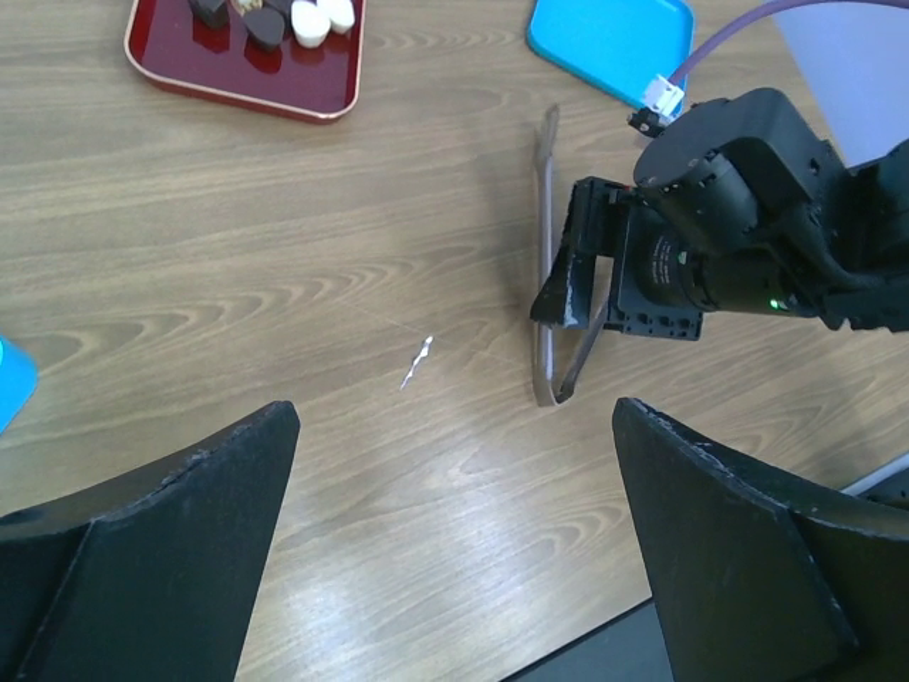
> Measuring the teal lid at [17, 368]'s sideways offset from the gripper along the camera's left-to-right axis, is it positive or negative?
negative
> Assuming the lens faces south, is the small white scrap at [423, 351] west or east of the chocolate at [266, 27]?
west
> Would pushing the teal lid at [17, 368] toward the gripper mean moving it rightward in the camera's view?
yes
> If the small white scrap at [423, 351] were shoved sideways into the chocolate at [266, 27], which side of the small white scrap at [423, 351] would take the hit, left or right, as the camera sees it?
left
